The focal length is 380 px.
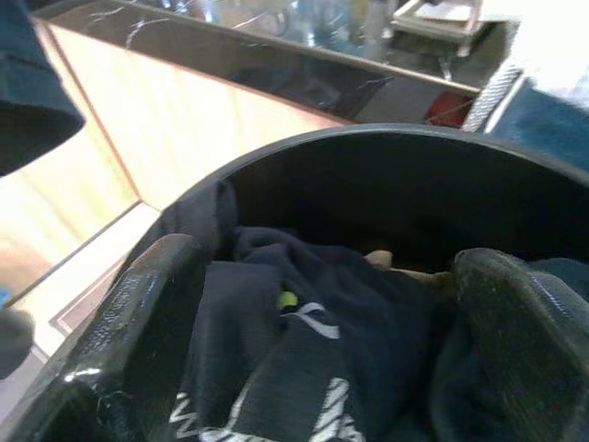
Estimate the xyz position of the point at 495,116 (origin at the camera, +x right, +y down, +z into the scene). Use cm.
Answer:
(19.9, -10.4, 37.2)

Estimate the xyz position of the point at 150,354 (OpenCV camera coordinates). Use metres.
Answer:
(-0.026, 0.024, 0.066)

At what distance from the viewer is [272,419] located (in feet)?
0.392

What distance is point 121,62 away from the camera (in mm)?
865

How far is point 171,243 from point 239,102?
0.675m

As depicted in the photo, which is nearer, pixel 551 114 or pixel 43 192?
pixel 551 114

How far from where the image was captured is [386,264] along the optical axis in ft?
1.082

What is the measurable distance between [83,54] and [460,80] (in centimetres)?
92.5

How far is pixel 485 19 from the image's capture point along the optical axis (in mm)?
448

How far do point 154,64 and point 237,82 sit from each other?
0.246m

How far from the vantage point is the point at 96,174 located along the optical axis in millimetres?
1143

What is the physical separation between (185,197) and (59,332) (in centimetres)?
111.6

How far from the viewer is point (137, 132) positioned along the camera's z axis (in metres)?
1.031

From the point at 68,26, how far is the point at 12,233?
0.581 meters

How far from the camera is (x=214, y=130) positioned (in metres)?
0.822

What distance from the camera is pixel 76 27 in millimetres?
893

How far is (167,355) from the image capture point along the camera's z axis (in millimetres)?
73

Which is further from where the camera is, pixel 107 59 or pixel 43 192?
pixel 43 192

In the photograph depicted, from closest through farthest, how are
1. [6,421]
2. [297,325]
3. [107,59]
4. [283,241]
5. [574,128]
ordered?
[6,421]
[297,325]
[283,241]
[574,128]
[107,59]

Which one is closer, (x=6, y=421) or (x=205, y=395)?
(x=6, y=421)

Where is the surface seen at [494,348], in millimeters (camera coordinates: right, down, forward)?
(45, 29, 84)

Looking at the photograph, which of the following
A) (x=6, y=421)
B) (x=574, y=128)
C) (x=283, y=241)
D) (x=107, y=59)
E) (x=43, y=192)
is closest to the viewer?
(x=6, y=421)
